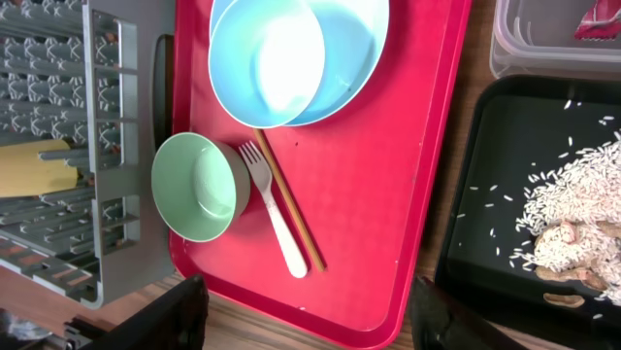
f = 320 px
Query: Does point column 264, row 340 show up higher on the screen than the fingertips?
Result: no
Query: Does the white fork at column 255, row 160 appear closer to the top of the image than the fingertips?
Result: yes
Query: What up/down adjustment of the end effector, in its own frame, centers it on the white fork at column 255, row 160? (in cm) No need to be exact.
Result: down: 6 cm
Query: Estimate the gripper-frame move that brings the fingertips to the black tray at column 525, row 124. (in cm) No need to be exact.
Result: right: 17 cm / up: 0 cm / forward: 17 cm
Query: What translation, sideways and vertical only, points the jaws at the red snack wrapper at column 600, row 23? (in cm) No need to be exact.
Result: right: 20 cm / up: 8 cm
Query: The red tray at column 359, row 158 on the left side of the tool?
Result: no
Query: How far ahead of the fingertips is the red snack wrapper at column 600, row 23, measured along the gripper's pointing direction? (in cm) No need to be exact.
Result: 16 cm
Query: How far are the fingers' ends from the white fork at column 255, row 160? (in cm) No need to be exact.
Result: 27 cm
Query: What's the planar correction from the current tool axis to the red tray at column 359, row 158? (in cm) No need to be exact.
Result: right: 5 cm / down: 4 cm
